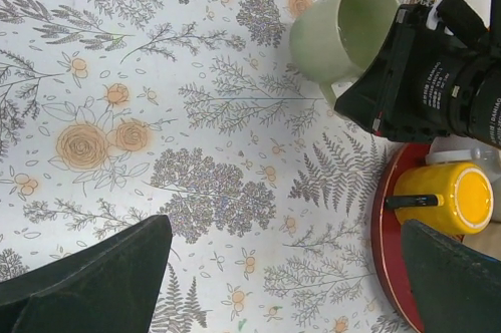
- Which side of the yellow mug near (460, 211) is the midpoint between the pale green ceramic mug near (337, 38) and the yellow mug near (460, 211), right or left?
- left
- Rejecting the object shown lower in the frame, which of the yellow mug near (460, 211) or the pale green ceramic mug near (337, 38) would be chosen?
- the pale green ceramic mug
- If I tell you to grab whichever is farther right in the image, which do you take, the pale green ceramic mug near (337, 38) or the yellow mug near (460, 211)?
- the yellow mug
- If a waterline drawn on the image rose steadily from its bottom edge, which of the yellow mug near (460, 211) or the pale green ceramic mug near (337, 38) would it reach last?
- the pale green ceramic mug
